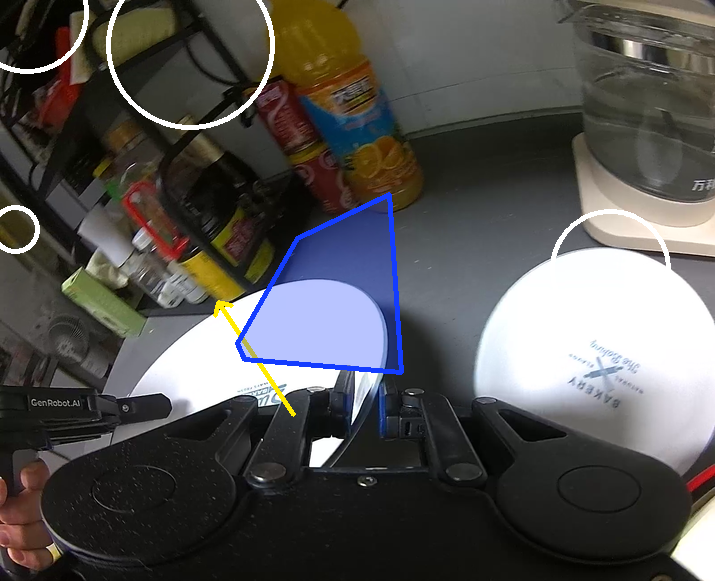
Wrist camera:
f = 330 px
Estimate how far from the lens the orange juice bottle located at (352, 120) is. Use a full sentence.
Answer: The distance between the camera and the orange juice bottle located at (352, 120) comes out to 277 mm.
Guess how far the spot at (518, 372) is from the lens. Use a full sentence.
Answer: Measured from the camera, the spot at (518, 372) is 194 mm away.
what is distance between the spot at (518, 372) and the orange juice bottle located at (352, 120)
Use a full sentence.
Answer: The estimated distance from the orange juice bottle located at (352, 120) to the spot at (518, 372) is 252 mm.
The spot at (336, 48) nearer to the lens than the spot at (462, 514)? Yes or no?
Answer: No
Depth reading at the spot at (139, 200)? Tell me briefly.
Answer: The depth of the spot at (139, 200) is 265 mm.
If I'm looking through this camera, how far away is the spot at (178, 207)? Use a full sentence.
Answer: From the viewpoint of this photo, the spot at (178, 207) is 252 mm away.
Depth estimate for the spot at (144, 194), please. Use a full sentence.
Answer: Relative to the camera, the spot at (144, 194) sits at a depth of 264 mm.
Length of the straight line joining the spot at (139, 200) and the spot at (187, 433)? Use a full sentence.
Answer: The estimated distance from the spot at (187, 433) to the spot at (139, 200) is 296 mm.
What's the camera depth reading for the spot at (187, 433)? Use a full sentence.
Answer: The spot at (187, 433) appears at a camera distance of 70 mm.
